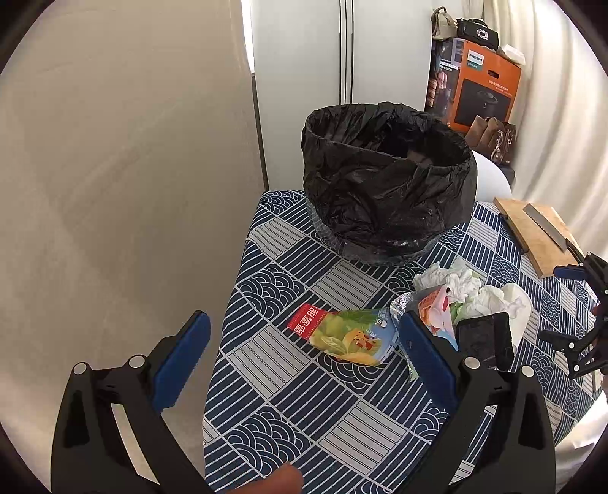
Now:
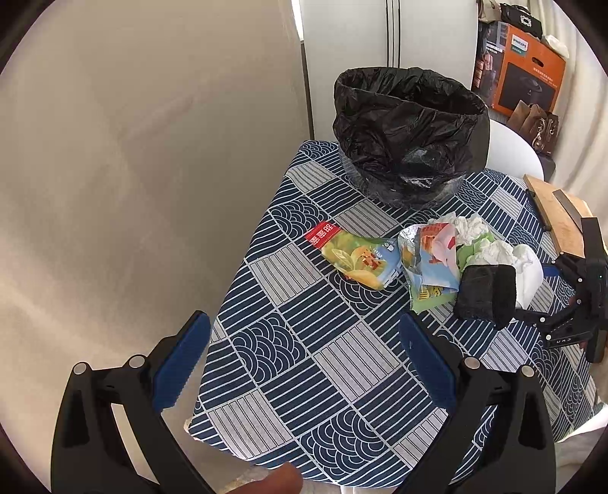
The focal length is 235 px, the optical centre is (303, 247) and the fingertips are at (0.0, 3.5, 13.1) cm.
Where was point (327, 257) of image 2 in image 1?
[316, 345]
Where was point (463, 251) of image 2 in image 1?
[456, 308]
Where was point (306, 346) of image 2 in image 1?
[309, 435]
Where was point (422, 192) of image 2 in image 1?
[408, 252]
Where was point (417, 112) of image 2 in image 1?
[411, 171]
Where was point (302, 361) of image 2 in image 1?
[308, 449]
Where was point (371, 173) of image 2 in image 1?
[353, 241]
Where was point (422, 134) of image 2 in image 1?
[413, 194]
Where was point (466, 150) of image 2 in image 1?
[457, 203]
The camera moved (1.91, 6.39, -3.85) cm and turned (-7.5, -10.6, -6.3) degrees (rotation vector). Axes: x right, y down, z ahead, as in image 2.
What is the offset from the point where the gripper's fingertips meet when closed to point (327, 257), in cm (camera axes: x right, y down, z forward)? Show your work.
In image 1: (316, 345)
Lens distortion: too large to triangulate
Depth by eye: about 27.6 cm
Right of the camera = (x - centre x) * depth / focal length = (327 - 303) * 27.6 / 235 = 2.8 cm
Down from the camera = (y - centre y) * depth / focal length = (257 - 247) * 27.6 / 235 = 1.2 cm
From the fingertips = (right, down, depth) - fingertips = (2.8, 1.2, 27.6) - (0.0, 3.5, 13.1) = (2.8, -2.3, 14.5) cm
If I closed now, would that point be between the fingertips? no
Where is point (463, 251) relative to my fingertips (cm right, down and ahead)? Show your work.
In image 1: (456, 308)
Lens distortion: too large to triangulate
Depth by eye: about 24.9 cm
Right of the camera: about 20.5 cm
Down from the camera: about 0.5 cm
From the fingertips = (right, down, depth) - fingertips = (20.5, 0.5, 24.9) - (0.0, 3.5, 13.1) = (20.5, -3.0, 11.8) cm
If I closed now, would that point be between the fingertips? no
